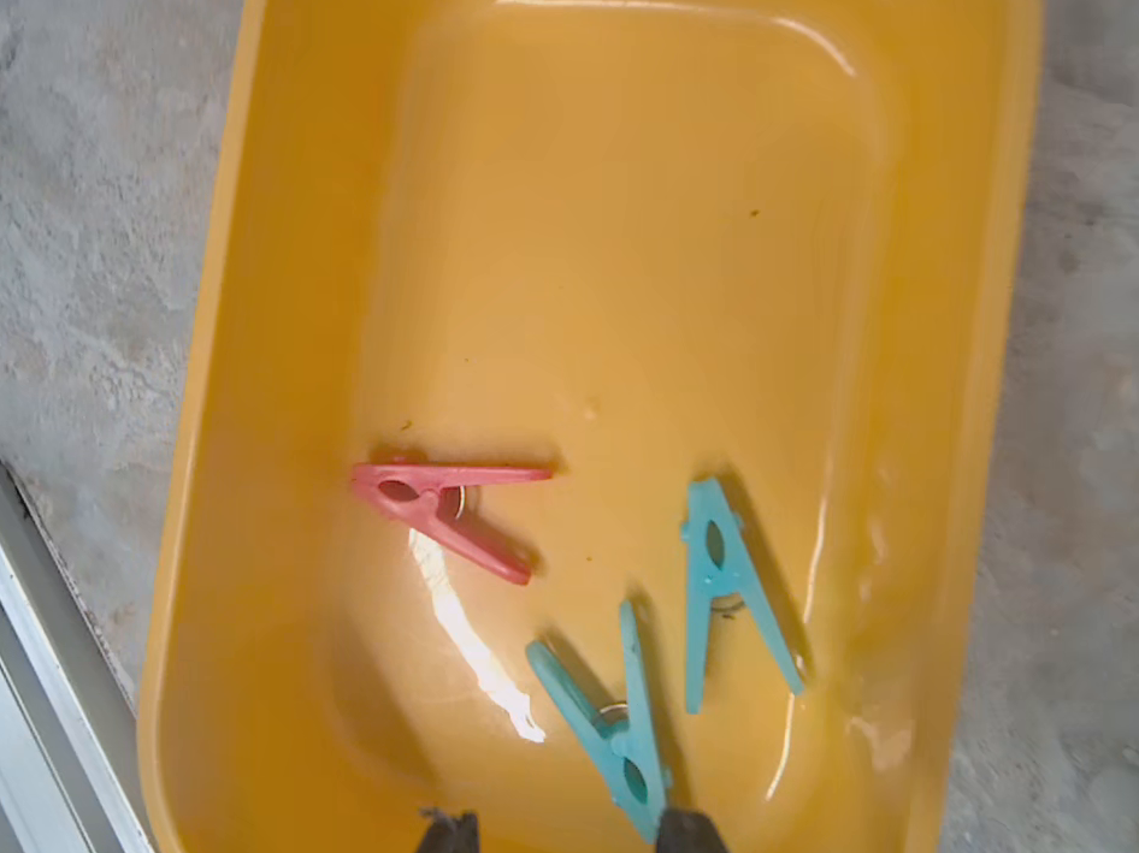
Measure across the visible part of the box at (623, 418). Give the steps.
Physical span ≈ 17.0 cm
Edges: (191, 361), (987, 466)
Span in the image = √((987 - 191)² + (466 - 361)²) = 803 px
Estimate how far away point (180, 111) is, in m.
0.261
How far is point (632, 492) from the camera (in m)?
0.226
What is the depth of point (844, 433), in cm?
21.8
